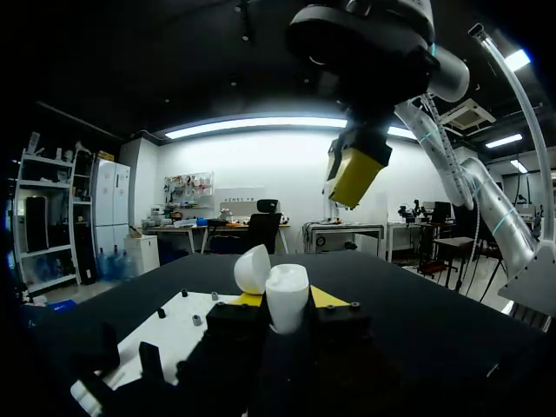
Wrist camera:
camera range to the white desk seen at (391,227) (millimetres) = 2631
